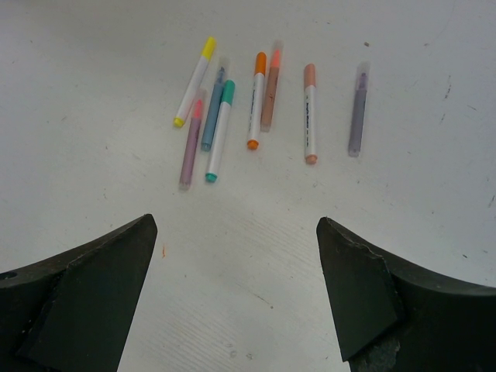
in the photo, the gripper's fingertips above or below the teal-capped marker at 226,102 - below
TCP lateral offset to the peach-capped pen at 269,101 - 2.9 cm to the right
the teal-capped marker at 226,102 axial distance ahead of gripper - 21.2 cm
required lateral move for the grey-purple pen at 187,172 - left
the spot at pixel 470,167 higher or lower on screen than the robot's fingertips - higher
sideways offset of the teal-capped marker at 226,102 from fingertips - 2.0 cm to the left
